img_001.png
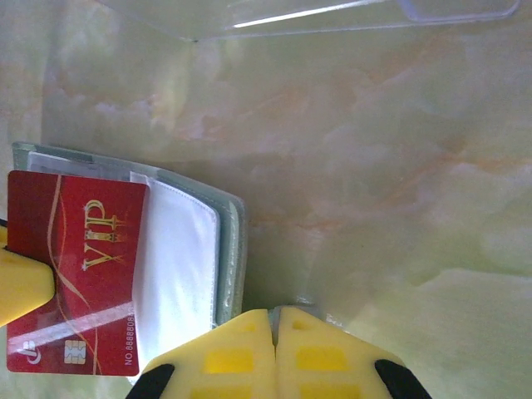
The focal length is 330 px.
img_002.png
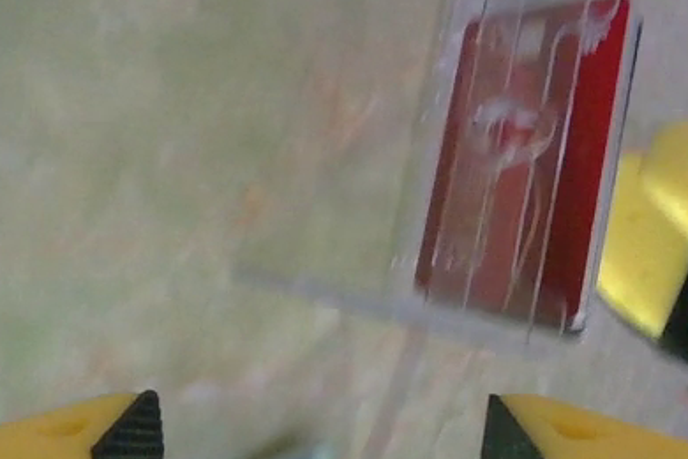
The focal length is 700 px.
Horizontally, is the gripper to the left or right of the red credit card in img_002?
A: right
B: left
B
